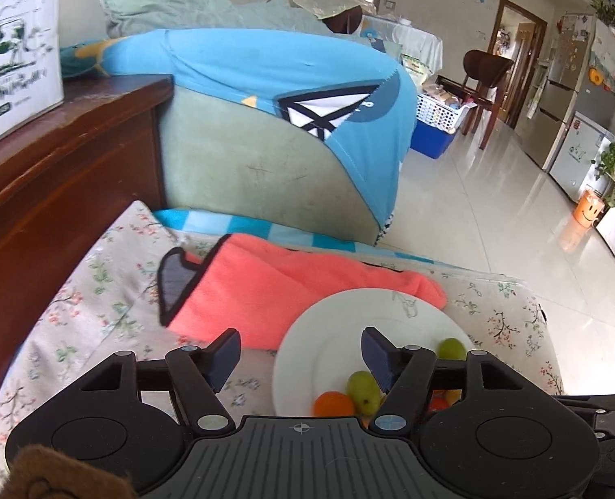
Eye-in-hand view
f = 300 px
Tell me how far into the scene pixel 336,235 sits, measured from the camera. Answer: About 40.6 centimeters from the camera.
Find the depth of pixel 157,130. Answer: I'd estimate 35.0 centimeters.
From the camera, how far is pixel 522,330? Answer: It's roughly 31.6 centimeters from the lens.
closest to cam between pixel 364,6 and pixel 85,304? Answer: Pixel 85,304, by the look of it.
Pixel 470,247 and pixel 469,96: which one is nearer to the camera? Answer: Pixel 470,247 is nearer the lens.
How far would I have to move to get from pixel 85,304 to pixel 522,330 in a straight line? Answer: Close to 50.5 centimeters.
